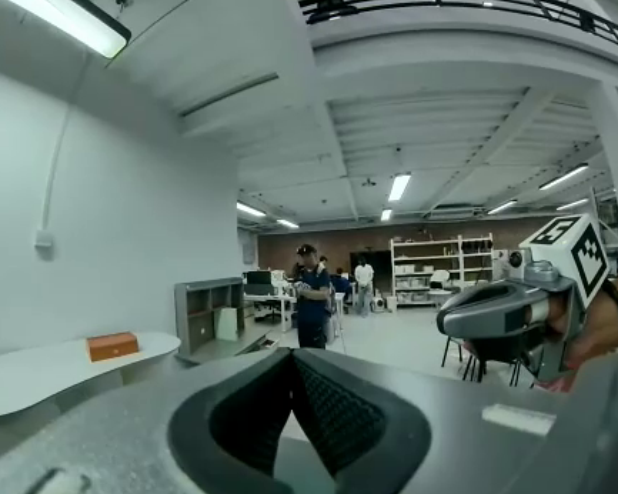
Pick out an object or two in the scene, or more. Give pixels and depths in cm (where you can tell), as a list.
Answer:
- table [42, 380]
- orange box [113, 346]: 73.4 cm

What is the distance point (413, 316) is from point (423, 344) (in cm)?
167.6

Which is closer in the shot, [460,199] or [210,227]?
[210,227]

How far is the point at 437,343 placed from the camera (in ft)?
10.285

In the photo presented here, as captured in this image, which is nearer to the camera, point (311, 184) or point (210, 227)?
point (210, 227)

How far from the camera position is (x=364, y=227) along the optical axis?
5.339 m

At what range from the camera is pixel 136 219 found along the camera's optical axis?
1.269m

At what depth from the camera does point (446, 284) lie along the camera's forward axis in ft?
16.178

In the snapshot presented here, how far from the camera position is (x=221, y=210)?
2295 millimetres

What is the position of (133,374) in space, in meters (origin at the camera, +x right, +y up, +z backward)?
(-0.890, -0.679, -0.813)

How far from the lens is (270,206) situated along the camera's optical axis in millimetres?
4816

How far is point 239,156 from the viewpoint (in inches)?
103.62

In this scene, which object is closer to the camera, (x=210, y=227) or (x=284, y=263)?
(x=210, y=227)

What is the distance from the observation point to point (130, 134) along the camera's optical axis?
46.07 inches

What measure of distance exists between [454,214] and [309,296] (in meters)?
4.798

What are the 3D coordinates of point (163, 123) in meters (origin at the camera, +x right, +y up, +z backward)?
(-1.225, 1.077, -1.459)

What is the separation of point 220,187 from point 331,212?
3228mm

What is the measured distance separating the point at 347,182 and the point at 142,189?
8.859 feet
